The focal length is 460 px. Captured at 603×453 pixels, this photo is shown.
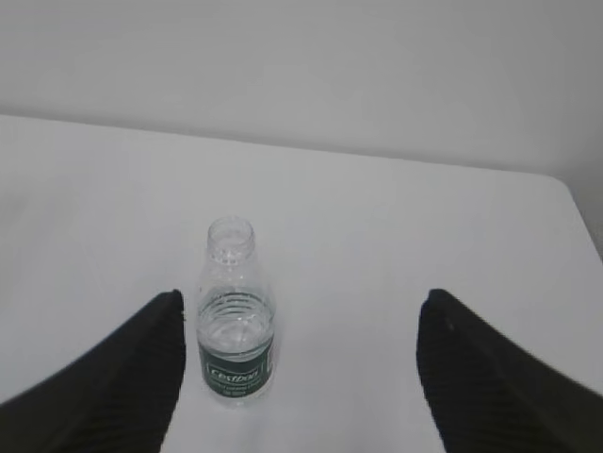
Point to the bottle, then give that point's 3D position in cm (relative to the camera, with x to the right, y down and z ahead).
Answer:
(234,317), at (-4.7, 7.3, 31.3)

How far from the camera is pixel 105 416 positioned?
7.4 cm

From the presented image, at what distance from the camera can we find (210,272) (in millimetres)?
304

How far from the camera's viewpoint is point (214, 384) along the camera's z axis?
352 mm

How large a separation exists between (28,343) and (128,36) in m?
0.380

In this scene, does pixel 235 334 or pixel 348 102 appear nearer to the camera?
pixel 235 334

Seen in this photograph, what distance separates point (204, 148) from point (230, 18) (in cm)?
17.2

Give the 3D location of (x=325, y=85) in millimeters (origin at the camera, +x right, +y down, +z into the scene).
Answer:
(28, -161, 601)

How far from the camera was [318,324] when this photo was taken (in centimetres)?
44.0

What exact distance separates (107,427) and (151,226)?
46.9 cm

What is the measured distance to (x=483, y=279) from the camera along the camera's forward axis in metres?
0.490

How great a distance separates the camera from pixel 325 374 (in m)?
0.403

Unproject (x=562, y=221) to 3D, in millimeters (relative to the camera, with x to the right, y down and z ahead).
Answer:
(313, 14, 563)

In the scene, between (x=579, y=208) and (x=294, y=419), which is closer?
(x=294, y=419)

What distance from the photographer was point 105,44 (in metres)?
0.598

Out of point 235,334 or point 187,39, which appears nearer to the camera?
point 235,334

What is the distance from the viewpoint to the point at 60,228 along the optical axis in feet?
1.672

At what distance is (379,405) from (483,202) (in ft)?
1.015
